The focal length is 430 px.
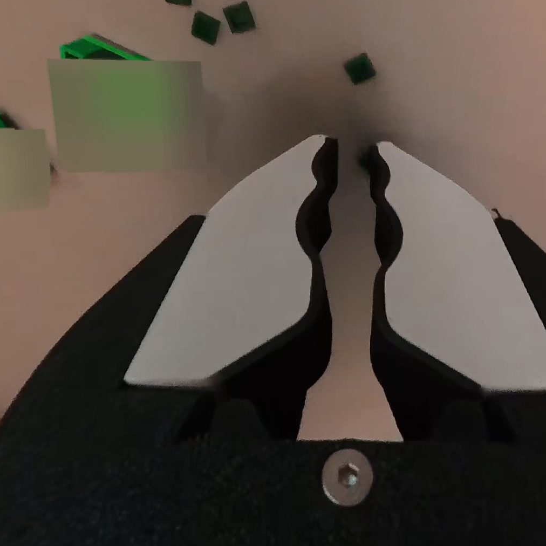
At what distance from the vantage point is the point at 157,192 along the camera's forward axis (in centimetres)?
19.8

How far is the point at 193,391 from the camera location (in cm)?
7.0

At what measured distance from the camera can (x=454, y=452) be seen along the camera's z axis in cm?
5.4

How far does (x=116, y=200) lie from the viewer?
0.686 feet

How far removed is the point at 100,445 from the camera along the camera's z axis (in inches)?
2.63

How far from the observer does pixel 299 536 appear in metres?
0.052

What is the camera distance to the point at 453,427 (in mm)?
60

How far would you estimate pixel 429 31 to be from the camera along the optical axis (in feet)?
0.369
